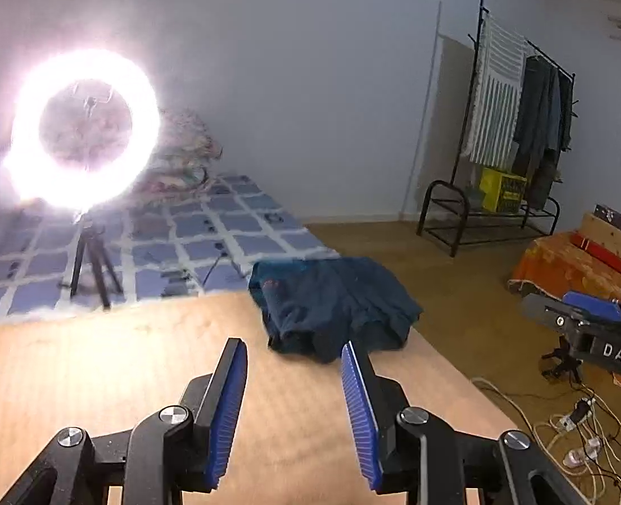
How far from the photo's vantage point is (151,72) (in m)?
1.281

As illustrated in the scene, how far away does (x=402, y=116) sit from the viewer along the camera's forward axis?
2.020 meters

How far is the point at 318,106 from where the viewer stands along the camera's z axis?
1748 mm

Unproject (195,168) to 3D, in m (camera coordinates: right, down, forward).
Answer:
(-0.406, -0.300, 1.164)

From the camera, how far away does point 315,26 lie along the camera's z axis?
1.518 meters

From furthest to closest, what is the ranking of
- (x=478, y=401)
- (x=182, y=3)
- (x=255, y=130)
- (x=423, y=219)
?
(x=423, y=219)
(x=255, y=130)
(x=182, y=3)
(x=478, y=401)

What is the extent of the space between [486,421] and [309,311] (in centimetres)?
36.3

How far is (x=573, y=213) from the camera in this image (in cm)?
240.8

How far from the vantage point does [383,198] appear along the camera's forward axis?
2.235 meters

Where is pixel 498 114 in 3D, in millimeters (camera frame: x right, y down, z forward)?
(1176, -857, 1803)

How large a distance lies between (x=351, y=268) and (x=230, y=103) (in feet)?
3.953

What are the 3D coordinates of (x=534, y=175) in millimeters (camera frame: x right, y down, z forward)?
(1655, -574, 2119)

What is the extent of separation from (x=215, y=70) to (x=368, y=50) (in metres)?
0.875

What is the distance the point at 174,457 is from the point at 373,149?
212.9 cm

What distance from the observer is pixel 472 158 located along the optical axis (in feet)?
6.110

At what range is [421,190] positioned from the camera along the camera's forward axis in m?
2.343

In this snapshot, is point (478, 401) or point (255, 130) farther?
point (255, 130)

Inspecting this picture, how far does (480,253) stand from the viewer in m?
2.048

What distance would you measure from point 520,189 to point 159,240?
7.549 ft

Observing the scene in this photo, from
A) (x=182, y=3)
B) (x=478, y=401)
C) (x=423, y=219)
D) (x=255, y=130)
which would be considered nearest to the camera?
(x=478, y=401)

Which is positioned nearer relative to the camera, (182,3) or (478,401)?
(478,401)

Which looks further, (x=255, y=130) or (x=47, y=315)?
(x=255, y=130)

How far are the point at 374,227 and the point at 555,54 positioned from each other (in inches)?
93.75
